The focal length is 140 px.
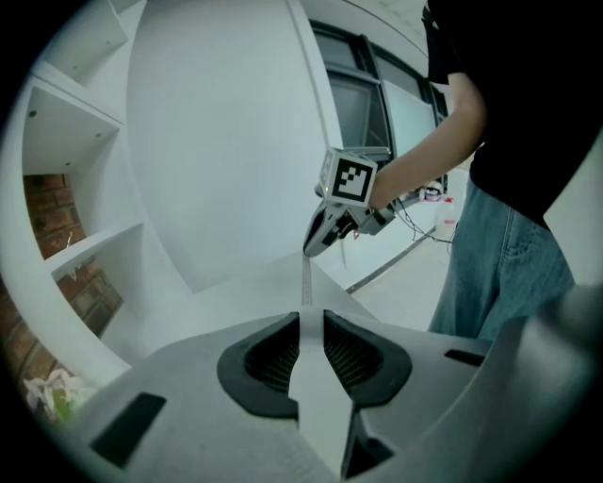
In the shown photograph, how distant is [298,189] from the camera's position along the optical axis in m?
0.696

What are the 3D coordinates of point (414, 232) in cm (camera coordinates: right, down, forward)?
(126.0, -10.3, 141.5)

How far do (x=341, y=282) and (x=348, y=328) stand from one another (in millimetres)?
1079

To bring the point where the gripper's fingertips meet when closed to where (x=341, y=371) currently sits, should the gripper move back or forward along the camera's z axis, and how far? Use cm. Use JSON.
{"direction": "back", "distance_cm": 3.2}

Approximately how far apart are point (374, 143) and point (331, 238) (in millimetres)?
1670

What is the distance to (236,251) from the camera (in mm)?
658

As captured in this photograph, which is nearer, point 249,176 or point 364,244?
point 249,176

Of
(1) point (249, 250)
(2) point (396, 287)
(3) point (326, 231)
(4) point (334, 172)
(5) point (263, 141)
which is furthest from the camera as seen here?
(2) point (396, 287)

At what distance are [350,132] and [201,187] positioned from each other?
1.443m

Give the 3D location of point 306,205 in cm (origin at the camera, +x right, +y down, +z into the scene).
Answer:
(0.9, -19.3, 74.4)

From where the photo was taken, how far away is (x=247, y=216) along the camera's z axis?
0.633 meters

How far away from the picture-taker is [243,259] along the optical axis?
0.687 meters

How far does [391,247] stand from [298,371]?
55.58 inches

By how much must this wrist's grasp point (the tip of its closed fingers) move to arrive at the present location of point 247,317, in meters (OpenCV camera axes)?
(-0.126, 0.102, 0.150)

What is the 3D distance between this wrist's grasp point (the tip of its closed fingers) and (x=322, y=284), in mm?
202

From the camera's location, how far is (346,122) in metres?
1.133

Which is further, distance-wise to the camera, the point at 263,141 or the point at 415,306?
the point at 415,306

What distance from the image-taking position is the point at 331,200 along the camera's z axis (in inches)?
7.49

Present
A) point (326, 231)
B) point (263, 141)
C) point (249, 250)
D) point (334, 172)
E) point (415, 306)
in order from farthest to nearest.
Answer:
1. point (415, 306)
2. point (249, 250)
3. point (263, 141)
4. point (326, 231)
5. point (334, 172)

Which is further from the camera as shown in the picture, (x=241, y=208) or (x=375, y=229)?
(x=241, y=208)

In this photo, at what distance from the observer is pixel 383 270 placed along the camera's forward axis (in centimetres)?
125.8

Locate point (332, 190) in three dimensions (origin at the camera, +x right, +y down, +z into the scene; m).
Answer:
(0.036, -0.069, 0.184)

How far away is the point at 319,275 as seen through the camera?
0.333 m

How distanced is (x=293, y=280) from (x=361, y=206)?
0.764 feet

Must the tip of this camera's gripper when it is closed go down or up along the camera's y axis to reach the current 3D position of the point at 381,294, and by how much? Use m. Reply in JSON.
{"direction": "down", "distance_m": 0.397}

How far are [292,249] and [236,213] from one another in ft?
1.142

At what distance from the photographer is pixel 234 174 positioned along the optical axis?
55.0 centimetres
